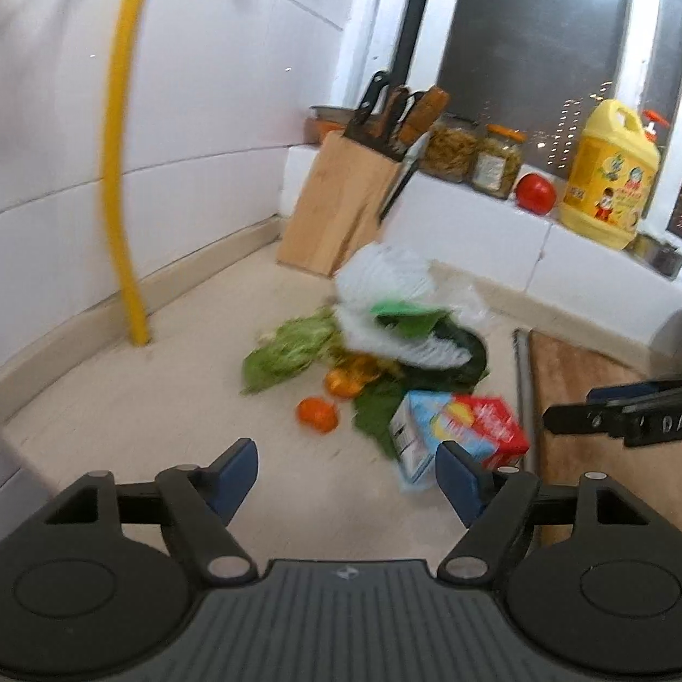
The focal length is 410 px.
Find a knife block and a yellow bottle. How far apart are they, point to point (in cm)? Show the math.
Knife block: pixel (344, 204), depth ≈ 53.4 cm
Yellow bottle: pixel (609, 177), depth ≈ 46.9 cm
Difference across the image ≈ 39.8 cm
Depth difference = 53.4 − 46.9 = 6.5 cm
Total distance = √(difference across the image² + depth difference²) = √(39.8² + 6.5²) = 40.3 cm
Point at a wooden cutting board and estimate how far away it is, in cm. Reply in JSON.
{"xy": [568, 375], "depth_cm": 46.3}
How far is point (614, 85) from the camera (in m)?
0.492
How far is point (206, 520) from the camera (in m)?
0.073
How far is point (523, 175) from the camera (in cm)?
59.8
